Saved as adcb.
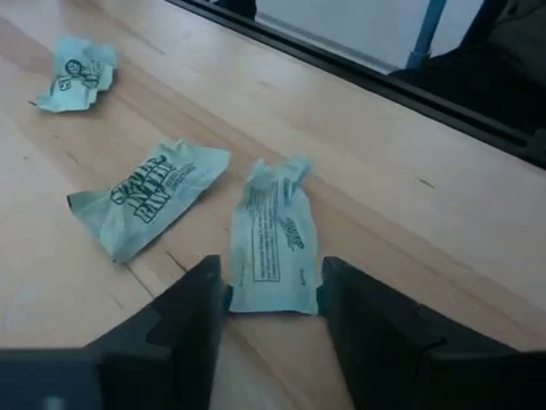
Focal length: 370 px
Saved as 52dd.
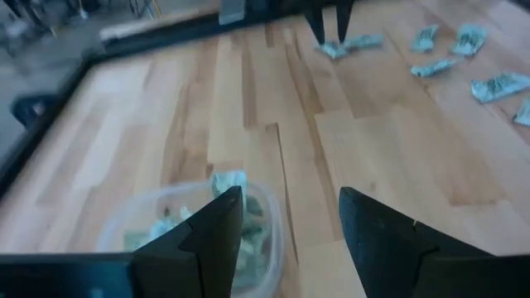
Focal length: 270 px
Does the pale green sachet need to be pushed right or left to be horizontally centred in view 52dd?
left
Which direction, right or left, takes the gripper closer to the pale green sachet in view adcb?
left
